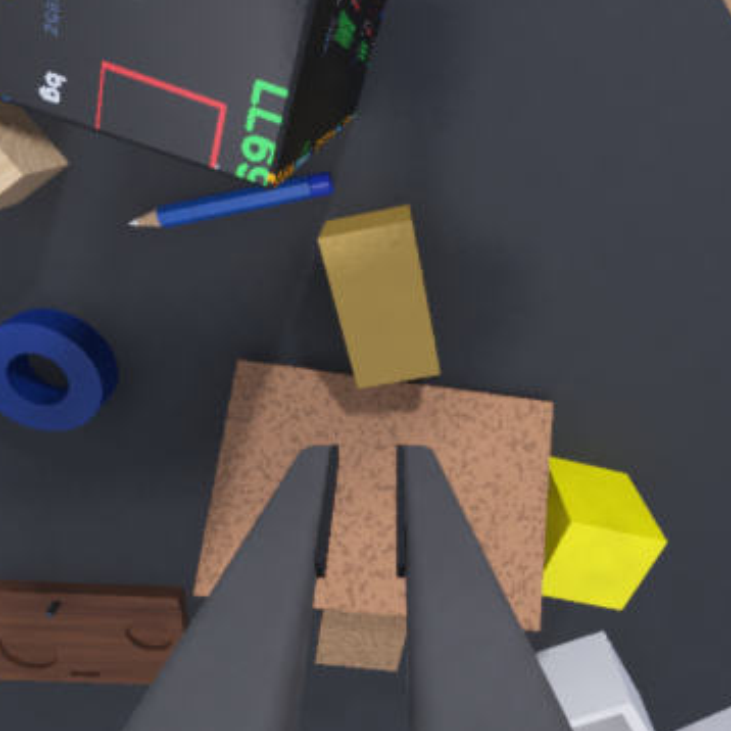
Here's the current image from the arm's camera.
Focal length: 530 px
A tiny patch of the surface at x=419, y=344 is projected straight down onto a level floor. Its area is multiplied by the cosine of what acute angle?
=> 0°
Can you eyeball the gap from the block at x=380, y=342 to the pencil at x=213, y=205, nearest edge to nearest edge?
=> 13 mm
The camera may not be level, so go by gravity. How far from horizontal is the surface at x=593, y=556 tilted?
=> 0°
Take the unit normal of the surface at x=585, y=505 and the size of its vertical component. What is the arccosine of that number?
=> 90°
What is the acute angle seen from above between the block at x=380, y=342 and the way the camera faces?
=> 17°
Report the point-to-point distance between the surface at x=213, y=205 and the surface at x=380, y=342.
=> 102 mm
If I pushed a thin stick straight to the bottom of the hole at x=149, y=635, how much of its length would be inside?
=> 4 mm
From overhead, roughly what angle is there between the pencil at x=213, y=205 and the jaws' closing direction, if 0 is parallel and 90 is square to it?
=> 11°
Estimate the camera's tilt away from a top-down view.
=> 29°
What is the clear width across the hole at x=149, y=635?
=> 34 mm
